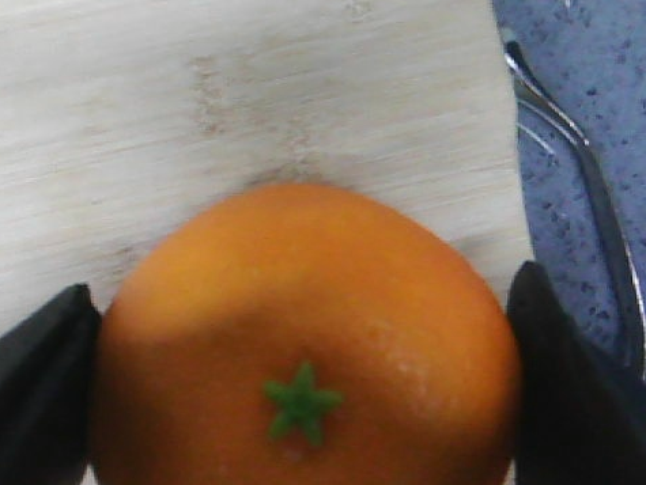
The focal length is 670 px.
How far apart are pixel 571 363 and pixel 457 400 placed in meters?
0.02

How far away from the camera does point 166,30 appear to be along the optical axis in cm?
15.3

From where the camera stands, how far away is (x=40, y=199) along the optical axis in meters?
0.15

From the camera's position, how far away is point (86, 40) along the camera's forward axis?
15.2 cm

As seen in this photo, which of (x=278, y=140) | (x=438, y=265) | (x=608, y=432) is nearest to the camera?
(x=608, y=432)

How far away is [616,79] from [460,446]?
119 millimetres

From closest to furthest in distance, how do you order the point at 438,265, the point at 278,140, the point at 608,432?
1. the point at 608,432
2. the point at 438,265
3. the point at 278,140

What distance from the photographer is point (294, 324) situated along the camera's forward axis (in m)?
0.09

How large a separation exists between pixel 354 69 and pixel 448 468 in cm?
9.4

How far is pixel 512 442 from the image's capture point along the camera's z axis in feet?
0.34

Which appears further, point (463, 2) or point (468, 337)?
point (463, 2)

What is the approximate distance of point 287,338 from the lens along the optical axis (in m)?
0.09

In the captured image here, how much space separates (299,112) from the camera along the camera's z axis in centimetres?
15.3

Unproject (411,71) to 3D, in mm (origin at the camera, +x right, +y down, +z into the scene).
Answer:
(21, -40, 154)

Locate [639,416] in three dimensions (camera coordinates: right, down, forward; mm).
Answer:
(36, 20, 79)

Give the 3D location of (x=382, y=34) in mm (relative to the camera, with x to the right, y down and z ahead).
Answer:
(14, -49, 155)

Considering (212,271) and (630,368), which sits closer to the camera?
(212,271)

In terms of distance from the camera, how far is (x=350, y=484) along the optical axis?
0.09m

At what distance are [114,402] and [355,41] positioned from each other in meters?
0.10

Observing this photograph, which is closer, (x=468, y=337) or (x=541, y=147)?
(x=468, y=337)

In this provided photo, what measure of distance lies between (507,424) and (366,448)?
24 mm

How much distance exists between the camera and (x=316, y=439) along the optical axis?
91 mm

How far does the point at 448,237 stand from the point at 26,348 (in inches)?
3.71
